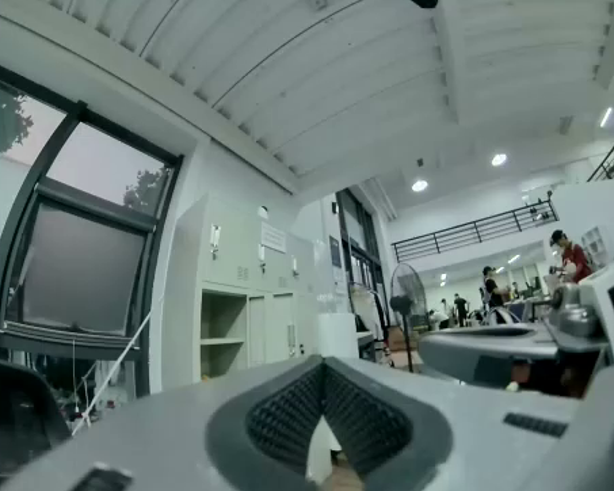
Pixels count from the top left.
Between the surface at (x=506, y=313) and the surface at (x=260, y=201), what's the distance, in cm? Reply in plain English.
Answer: About 232 centimeters.
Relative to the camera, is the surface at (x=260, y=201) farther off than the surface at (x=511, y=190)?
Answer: no
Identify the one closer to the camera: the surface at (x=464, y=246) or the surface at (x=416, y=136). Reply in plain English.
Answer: Pretty sure it's the surface at (x=416, y=136).
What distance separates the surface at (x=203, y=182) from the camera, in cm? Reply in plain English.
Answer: 147 centimeters.
